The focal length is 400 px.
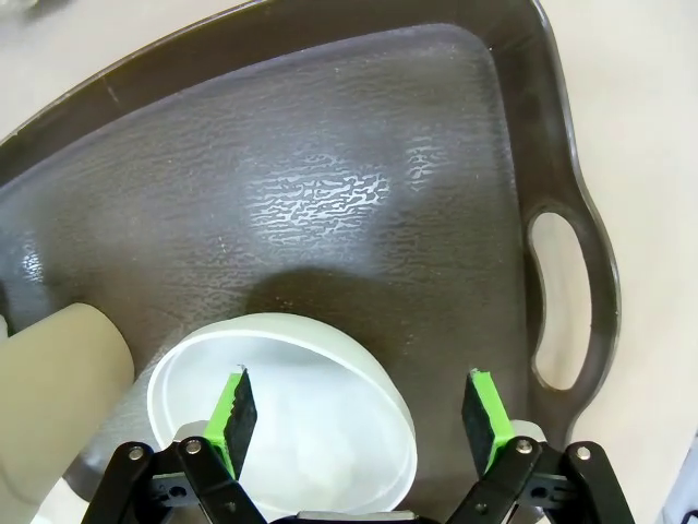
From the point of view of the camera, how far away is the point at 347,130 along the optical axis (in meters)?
0.154

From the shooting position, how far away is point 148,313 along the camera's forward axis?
19.6 centimetres

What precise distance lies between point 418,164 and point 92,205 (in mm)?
169

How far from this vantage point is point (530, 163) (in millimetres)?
142

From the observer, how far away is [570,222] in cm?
13.5

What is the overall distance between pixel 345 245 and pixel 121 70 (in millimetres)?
125

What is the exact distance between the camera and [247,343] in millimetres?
161

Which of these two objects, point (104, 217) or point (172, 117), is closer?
point (172, 117)

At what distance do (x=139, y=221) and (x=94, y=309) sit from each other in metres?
0.069

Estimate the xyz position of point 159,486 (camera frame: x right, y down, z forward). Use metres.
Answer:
(-0.050, 0.056, 0.084)

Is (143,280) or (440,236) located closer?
(440,236)

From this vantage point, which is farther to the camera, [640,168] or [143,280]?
[143,280]

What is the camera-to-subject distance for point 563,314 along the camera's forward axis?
0.164 m

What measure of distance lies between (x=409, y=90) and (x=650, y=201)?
12.3cm

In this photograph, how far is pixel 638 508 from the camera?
213 mm

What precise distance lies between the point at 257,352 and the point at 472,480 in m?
0.151

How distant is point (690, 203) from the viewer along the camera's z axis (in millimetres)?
141

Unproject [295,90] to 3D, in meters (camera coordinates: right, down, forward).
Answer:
(-0.023, -0.074, 0.150)

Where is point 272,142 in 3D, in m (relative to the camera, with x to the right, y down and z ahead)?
(-0.033, -0.054, 0.159)

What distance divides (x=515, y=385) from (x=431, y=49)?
16.0 cm

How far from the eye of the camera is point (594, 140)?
0.142m
